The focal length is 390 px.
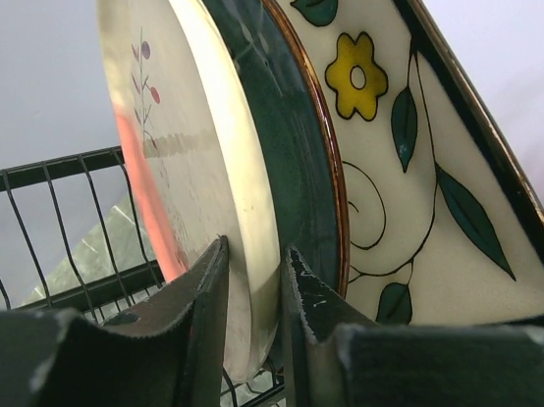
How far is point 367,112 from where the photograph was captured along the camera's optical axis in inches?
5.78

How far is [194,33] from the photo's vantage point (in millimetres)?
118

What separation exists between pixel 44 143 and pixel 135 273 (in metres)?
0.17

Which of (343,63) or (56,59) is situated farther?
(56,59)

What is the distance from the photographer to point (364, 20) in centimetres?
13.2

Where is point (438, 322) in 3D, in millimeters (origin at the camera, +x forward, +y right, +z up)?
(148, 65, -46)

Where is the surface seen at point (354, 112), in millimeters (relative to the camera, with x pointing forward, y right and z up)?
(152, 33, 36)

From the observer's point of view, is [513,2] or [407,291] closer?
[407,291]

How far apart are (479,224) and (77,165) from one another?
0.26m

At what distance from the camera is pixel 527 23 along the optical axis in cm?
53.0

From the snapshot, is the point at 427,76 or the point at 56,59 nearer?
the point at 427,76

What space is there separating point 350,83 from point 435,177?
0.05m

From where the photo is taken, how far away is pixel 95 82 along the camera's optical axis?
432 millimetres

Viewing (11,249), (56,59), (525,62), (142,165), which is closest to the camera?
(142,165)

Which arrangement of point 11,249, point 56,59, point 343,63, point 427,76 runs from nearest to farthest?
point 427,76 → point 343,63 → point 56,59 → point 11,249

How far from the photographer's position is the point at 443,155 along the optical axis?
0.12m

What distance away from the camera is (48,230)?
0.46 metres

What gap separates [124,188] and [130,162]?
31.7 centimetres

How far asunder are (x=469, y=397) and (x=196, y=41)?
0.376 ft

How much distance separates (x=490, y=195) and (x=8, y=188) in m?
0.27

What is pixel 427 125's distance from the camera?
0.12 m

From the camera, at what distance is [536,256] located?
10.8 centimetres

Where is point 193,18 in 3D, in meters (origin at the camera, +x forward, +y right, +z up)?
(0.119, -0.024, 0.058)
